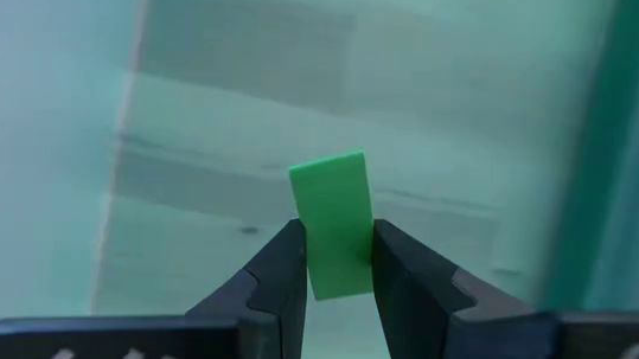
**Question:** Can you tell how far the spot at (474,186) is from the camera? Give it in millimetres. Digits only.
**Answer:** 154

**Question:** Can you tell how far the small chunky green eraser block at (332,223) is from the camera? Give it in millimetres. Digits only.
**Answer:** 102

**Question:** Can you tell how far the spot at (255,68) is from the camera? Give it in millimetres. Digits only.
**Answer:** 138

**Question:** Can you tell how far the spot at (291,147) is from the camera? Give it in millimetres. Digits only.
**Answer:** 143

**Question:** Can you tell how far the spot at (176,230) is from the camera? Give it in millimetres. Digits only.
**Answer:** 140

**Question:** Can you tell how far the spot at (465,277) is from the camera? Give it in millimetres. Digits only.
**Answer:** 73

